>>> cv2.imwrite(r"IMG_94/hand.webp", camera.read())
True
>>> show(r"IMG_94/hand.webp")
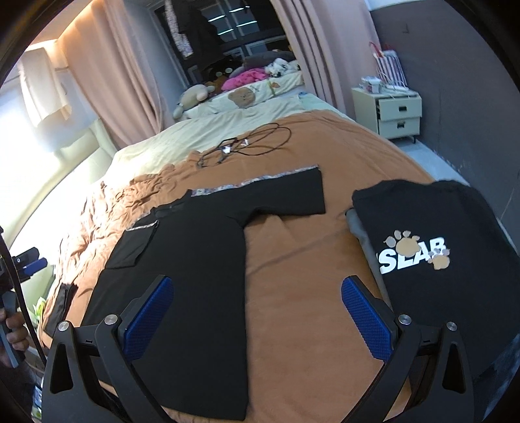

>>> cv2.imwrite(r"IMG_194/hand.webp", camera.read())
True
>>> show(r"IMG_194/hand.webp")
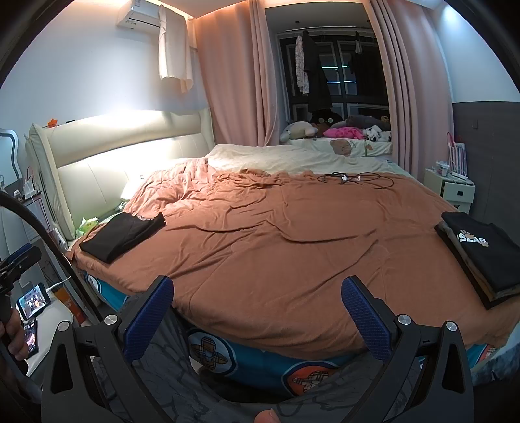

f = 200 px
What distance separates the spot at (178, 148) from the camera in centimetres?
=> 152.4 centimeters
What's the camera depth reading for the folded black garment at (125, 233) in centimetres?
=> 63.4 centimeters
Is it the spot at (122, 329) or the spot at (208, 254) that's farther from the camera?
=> the spot at (208, 254)
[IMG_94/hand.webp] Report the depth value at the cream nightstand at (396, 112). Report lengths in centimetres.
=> 103.8 centimeters
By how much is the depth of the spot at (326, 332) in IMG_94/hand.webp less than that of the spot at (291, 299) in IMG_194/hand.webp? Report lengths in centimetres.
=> 8.7 centimeters
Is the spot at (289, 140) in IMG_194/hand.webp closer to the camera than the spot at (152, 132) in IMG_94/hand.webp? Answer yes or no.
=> no
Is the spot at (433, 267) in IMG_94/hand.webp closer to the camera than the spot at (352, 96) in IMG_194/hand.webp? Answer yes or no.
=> yes
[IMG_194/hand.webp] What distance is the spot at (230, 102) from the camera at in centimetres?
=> 169.8 centimeters
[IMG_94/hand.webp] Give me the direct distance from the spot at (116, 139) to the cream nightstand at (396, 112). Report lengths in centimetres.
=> 223.2 centimeters
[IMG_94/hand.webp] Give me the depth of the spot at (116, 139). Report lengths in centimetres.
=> 144.4 centimeters
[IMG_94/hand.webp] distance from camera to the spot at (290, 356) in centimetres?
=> 26.0 centimeters
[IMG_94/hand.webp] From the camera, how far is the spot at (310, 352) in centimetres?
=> 25.4 centimeters
